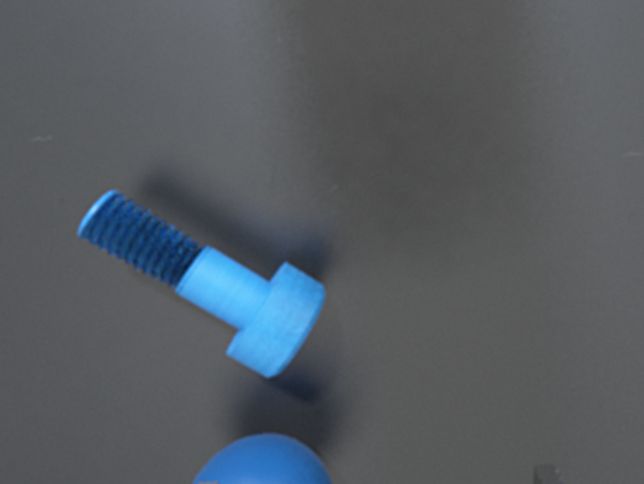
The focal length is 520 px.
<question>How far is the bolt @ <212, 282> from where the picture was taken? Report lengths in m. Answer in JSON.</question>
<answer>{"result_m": 0.184}</answer>
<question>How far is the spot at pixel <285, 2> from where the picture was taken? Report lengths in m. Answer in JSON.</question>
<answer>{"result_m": 0.172}</answer>
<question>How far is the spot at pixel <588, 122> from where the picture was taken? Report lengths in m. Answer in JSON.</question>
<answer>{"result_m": 0.171}</answer>
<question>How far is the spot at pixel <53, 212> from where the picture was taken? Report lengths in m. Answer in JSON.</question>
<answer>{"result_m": 0.214}</answer>
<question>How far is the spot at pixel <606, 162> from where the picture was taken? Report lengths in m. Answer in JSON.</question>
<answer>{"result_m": 0.175}</answer>
